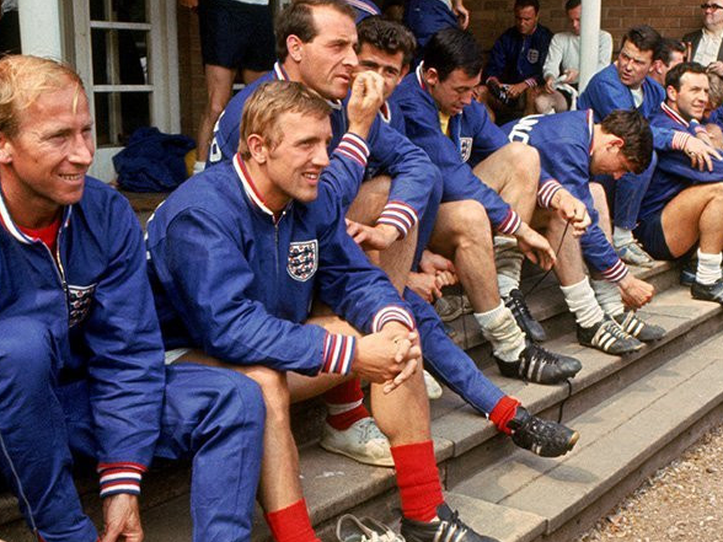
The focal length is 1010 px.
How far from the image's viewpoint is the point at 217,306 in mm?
2257

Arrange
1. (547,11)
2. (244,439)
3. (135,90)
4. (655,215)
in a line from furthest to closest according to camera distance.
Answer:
1. (547,11)
2. (135,90)
3. (655,215)
4. (244,439)

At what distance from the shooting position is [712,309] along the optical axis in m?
4.96

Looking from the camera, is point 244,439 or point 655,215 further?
point 655,215

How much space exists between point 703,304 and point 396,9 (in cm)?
311

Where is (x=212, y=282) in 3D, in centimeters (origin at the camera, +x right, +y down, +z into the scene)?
(-33, 2, 227)

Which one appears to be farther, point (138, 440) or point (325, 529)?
point (325, 529)

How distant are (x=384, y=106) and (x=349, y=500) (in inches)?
61.3

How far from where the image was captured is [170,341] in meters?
2.46

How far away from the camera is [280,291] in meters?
2.53

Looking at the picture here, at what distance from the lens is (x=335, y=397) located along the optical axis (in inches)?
112

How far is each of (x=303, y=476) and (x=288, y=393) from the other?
1.55ft

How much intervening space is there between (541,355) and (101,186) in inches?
74.9

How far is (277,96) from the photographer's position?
2.37 metres

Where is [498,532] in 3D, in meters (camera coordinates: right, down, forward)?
(0.37, 0.71, 2.73)

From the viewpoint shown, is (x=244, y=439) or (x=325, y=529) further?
(x=325, y=529)

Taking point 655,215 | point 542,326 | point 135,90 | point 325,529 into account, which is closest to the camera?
point 325,529

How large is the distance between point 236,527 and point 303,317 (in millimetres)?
718

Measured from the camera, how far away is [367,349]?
2.34 meters

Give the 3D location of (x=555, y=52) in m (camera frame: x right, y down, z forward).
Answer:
(1.55, -1.75, 8.06)

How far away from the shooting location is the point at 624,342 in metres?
4.03

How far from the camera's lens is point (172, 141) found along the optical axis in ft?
19.7

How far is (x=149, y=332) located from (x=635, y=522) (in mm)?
1850
